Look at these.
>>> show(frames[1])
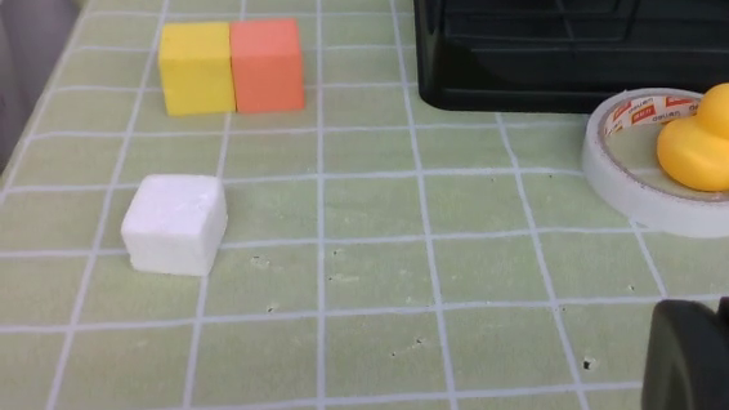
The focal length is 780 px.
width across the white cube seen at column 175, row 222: 4 centimeters
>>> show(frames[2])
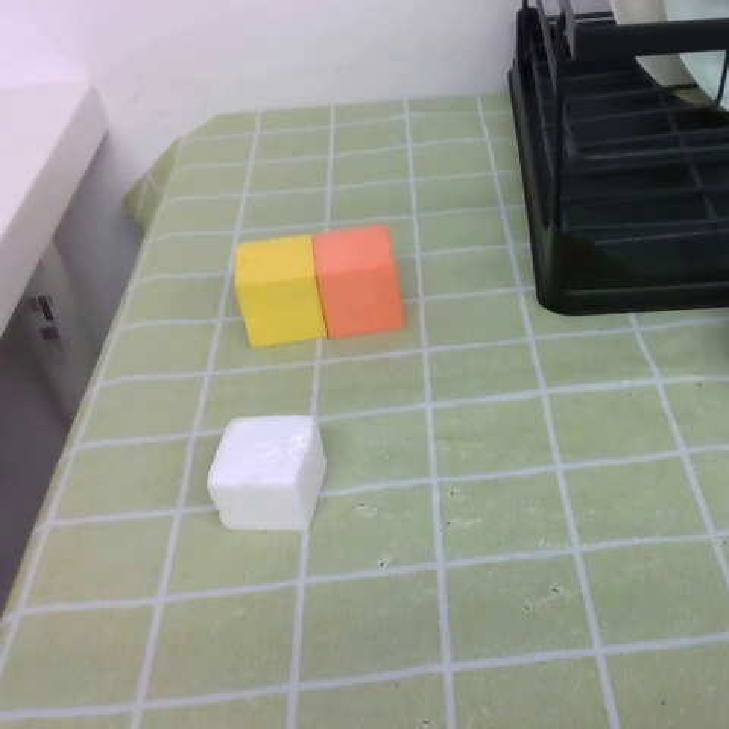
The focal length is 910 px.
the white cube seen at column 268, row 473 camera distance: 34 centimeters
